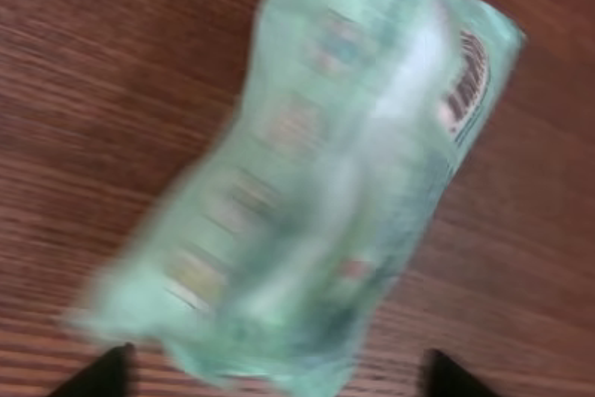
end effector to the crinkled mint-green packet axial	3cm.
